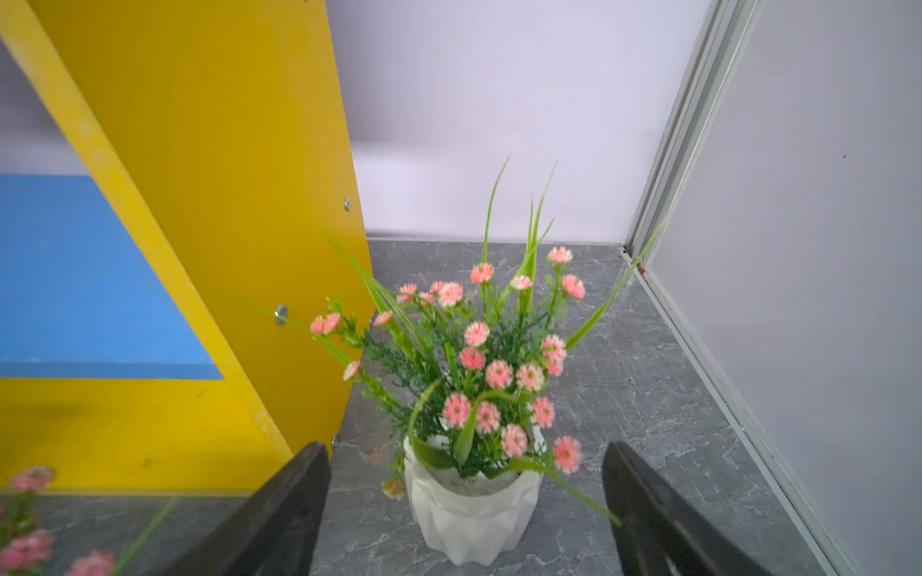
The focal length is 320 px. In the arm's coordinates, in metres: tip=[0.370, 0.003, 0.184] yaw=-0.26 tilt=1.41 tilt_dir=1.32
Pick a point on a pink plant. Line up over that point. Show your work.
Pink plant: at (568, 454)
Where the gripper would land: below the picture
Gap right in the picture ≈ 0.035 m
Gap up in the picture ≈ 0.010 m
Picture right, in the arm's axes = (cos(yaw), sin(yaw)) = (cos(-0.26), sin(-0.26)) = (0.966, -0.257)
Picture up, in the arm's axes = (-sin(yaw), cos(yaw)) = (0.257, 0.966)
Move = gap right × picture right + gap up × picture up = 0.035 × (0.966, -0.257) + 0.010 × (0.257, 0.966) = (0.036, 0.001) m
Goal = tip + move = (0.370, 0.003) + (0.036, 0.001) = (0.406, 0.004) m
Length of the move = √(0.036² + 0.001²) = 0.036 m
Lined up before the move (within 0.02 m)? 0.036 ≥ 0.02, so no
